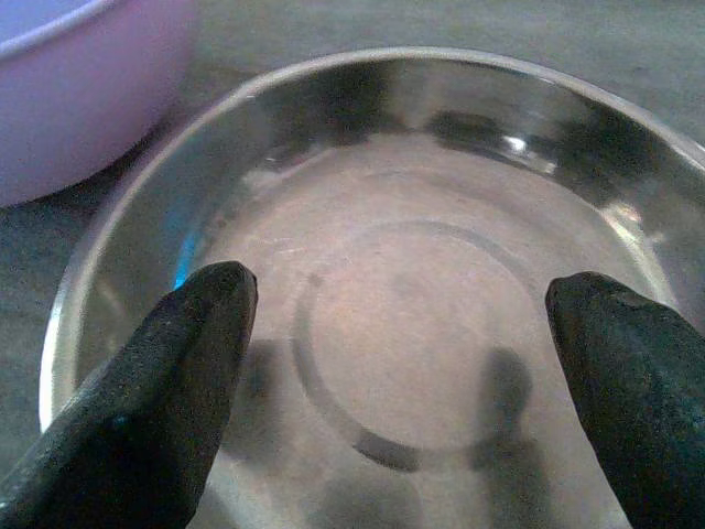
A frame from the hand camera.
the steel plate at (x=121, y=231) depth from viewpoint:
10.7 centimetres
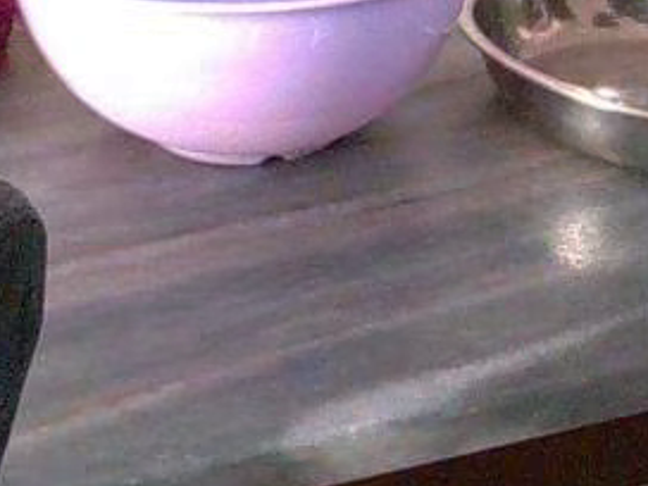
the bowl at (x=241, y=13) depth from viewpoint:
23.6 centimetres
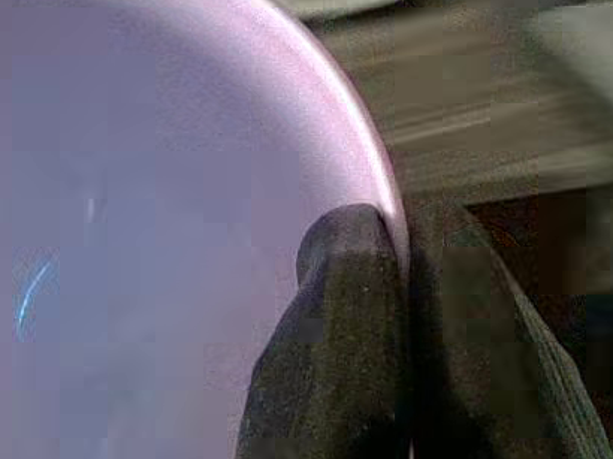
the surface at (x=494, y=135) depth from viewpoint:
41.9 centimetres
